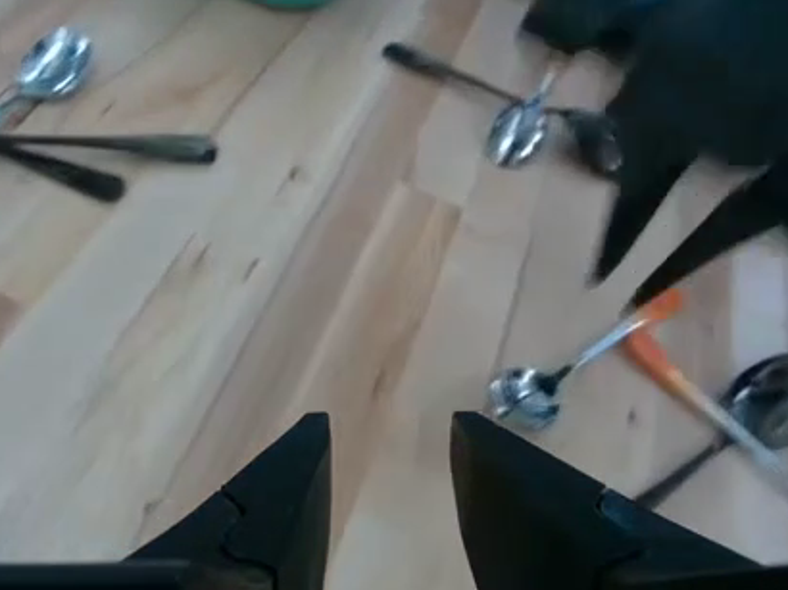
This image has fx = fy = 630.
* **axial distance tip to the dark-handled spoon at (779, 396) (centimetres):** 20
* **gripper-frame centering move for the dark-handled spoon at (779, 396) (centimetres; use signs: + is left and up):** -22, -9
